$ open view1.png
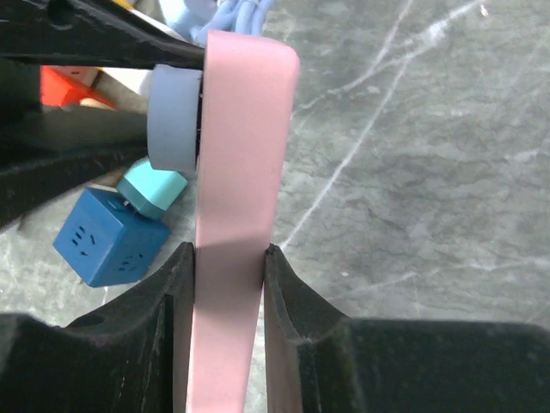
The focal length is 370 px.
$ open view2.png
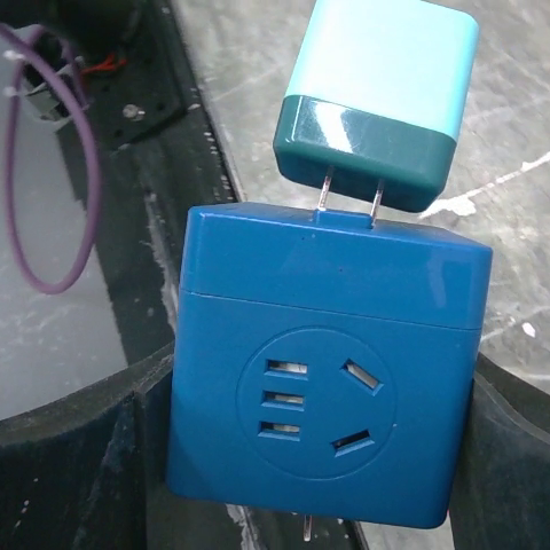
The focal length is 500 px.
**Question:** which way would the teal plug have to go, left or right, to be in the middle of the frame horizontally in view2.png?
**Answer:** Left.

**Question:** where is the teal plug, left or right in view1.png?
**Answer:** Left.

